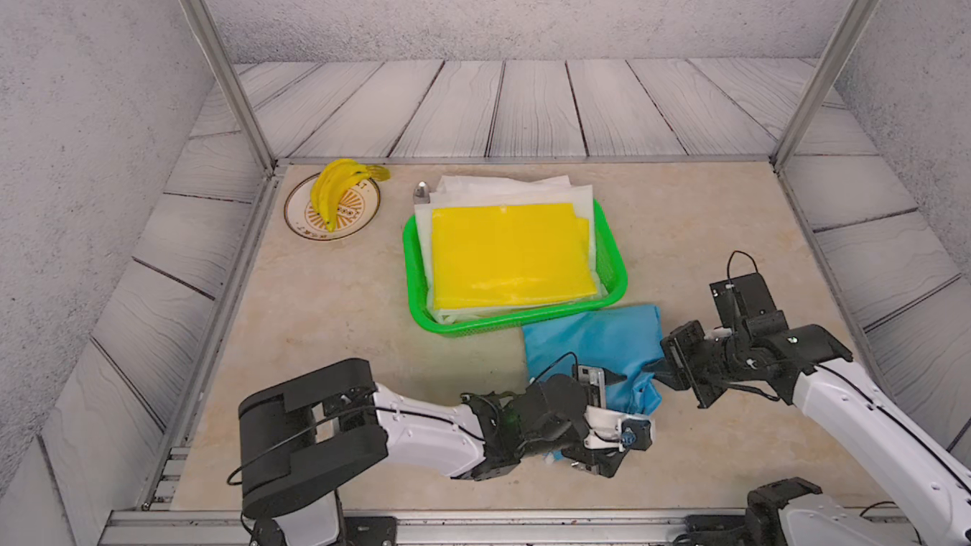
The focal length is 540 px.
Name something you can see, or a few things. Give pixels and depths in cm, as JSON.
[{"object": "yellow folded raincoat", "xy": [498, 251], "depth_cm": 96.2}, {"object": "white folded raincoat", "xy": [449, 192], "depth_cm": 101.2}, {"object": "round patterned plate", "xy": [358, 207], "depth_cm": 114.6}, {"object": "green plastic basket", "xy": [612, 266], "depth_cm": 93.7}, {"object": "yellow banana bunch", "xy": [335, 176], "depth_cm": 112.4}]
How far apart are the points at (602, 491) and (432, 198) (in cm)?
55.5
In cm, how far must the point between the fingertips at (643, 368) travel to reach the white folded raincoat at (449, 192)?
45.5
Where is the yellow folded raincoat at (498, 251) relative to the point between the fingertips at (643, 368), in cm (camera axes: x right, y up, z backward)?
-21.3, 16.0, -15.7
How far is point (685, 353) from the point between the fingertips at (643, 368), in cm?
10.4
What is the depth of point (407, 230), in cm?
99.4
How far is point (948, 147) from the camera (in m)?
0.81
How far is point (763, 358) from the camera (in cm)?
58.3
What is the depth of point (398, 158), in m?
1.27
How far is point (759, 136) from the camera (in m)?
1.24
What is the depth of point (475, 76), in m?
1.10
